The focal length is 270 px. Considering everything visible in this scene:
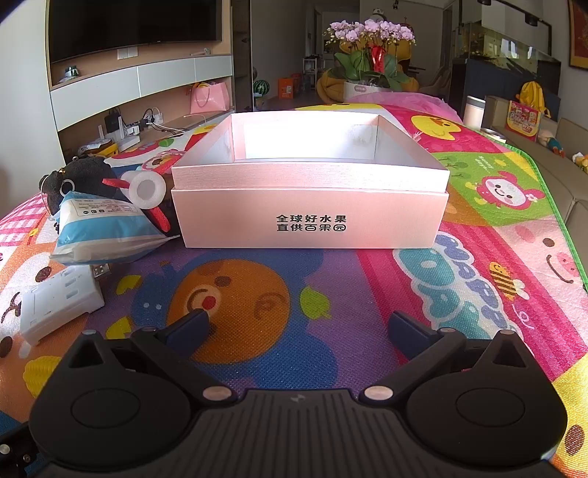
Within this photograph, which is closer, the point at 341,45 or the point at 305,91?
the point at 341,45

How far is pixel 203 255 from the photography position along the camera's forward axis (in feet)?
0.652

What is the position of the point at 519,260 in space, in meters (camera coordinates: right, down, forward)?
(0.231, 0.013, 0.218)

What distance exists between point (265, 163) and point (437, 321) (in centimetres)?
14.5

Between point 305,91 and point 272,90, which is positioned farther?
point 305,91

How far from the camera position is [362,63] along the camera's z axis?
97.7cm

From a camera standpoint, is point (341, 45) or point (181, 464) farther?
point (341, 45)

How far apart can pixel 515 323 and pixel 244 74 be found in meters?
2.727

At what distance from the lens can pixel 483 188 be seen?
329mm

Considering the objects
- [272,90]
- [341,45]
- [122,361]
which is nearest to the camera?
[122,361]

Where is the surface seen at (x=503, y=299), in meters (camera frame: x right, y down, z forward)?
(0.166, 0.041, 0.174)

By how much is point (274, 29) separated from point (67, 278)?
424.7cm

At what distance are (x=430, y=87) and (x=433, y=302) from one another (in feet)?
13.035

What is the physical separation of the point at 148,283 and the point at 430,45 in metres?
5.508

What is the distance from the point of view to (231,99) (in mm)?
2080

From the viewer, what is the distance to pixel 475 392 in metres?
0.048

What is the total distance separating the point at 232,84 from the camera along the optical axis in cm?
202.6

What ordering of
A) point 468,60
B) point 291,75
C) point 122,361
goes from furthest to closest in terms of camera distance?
point 291,75 > point 468,60 > point 122,361

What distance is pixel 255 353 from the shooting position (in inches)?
5.40

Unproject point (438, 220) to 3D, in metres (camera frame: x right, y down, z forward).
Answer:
(0.106, -0.021, 0.186)

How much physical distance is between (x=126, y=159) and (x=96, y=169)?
0.192m

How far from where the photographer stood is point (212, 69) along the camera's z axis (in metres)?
1.708

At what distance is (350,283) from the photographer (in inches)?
7.00
